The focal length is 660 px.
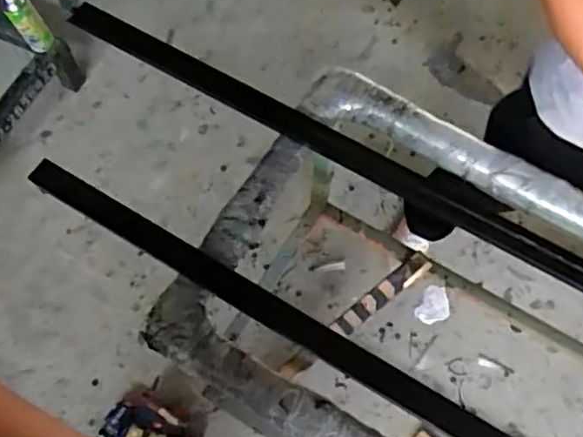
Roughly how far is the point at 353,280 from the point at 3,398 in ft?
4.18

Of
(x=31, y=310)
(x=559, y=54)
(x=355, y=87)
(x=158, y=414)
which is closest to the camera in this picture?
(x=559, y=54)

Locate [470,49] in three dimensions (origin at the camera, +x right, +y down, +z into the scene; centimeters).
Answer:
(58.1, -55.0, 217.0)

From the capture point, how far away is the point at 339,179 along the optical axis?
1.84 metres

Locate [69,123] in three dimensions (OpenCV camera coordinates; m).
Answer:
(-0.633, -0.271, 1.889)

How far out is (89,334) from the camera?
1664 millimetres

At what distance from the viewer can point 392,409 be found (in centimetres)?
157.1

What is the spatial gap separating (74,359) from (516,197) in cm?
114.9

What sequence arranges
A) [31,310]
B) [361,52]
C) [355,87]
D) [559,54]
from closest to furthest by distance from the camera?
[559,54] < [355,87] < [31,310] < [361,52]

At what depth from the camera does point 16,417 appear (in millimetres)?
566

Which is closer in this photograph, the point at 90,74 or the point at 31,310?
the point at 31,310

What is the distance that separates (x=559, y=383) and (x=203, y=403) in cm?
90.7

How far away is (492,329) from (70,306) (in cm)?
109.3

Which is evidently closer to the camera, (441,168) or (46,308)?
(441,168)

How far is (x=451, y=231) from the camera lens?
1772 millimetres

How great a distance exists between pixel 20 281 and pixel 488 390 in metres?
1.23

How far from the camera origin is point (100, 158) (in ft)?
6.17

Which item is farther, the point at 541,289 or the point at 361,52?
the point at 361,52

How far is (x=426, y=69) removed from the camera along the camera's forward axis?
6.848ft

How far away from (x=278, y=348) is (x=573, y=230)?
2.424 ft

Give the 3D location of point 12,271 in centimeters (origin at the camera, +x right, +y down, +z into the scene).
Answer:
(-72.2, 13.6, 170.8)

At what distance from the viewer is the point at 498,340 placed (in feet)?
5.63

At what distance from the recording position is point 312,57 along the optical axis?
214.7 cm
